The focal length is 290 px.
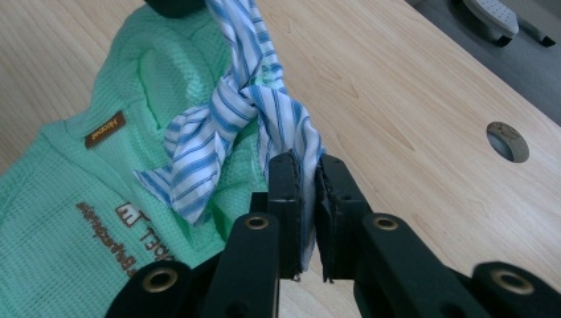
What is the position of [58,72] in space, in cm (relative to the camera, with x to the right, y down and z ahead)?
(-17.1, -6.7, 22.0)

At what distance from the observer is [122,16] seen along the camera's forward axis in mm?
259

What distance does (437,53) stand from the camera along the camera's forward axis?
336mm

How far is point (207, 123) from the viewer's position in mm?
107

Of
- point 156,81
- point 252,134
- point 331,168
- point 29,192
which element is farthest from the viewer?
point 29,192

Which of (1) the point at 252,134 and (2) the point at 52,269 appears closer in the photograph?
(1) the point at 252,134

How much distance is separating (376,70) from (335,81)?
0.053 m

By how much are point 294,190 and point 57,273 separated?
0.534ft

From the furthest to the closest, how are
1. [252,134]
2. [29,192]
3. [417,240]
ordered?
[29,192] → [252,134] → [417,240]

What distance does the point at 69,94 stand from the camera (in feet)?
0.699

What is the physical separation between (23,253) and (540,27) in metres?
1.377

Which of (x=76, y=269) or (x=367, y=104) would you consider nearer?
(x=76, y=269)

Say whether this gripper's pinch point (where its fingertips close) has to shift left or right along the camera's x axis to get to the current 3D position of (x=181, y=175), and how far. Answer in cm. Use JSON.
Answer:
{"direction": "left", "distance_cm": 4.6}

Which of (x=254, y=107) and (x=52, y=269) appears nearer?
(x=254, y=107)

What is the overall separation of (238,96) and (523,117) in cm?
35.8

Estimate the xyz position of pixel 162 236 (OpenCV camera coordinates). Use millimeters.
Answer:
(-68, 45, 166)

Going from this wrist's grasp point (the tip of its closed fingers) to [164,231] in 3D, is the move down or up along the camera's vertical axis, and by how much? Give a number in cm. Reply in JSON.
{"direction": "down", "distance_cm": 3.4}

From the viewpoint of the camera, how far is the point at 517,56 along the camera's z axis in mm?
1357

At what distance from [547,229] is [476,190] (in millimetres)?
68

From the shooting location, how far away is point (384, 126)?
266 mm

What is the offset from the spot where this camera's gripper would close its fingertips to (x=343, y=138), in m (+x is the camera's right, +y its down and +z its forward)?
(0.046, -0.024, 0.138)

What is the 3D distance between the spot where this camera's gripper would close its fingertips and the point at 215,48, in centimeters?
7.4

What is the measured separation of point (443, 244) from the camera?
0.224 m

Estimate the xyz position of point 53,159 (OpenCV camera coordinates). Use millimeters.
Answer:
(-148, 1, 186)

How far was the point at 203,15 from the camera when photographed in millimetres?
135

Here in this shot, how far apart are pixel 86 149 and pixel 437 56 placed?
36.1 centimetres

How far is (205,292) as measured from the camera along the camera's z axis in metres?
0.062
